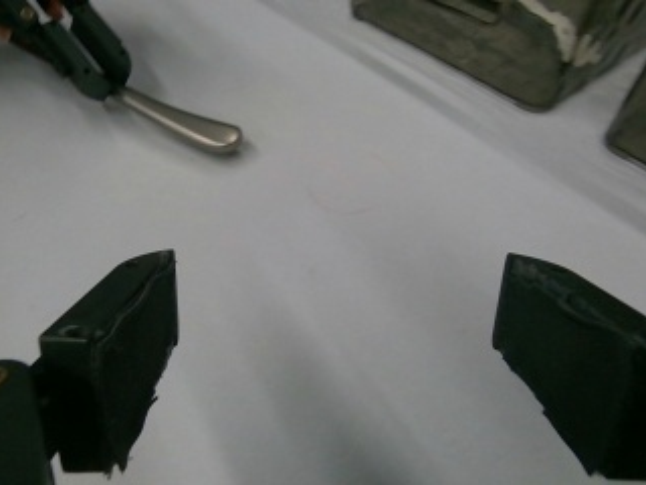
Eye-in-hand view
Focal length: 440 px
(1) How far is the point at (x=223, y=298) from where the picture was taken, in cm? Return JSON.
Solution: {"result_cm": 17.2}
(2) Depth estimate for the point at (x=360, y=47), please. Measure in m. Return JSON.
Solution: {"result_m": 0.269}
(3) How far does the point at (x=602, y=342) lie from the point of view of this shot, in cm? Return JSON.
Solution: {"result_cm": 7.1}
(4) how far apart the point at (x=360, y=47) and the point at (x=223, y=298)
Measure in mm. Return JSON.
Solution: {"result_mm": 182}
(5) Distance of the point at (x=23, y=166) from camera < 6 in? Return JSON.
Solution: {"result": false}
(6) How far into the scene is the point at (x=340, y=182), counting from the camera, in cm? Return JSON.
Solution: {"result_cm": 20.4}
